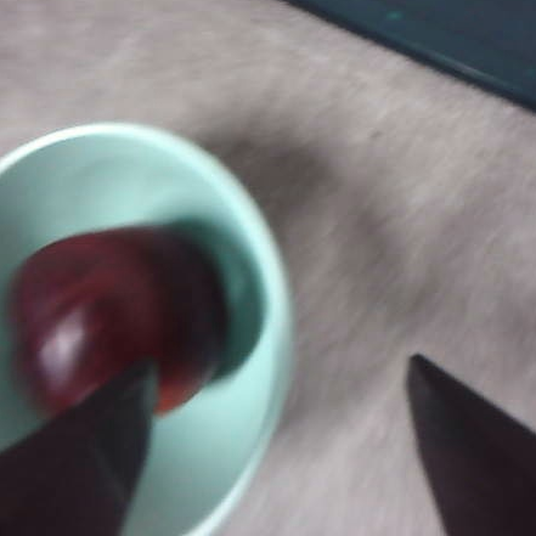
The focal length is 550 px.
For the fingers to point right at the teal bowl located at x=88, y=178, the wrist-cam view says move up.
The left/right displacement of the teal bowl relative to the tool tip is 6.1 cm left.
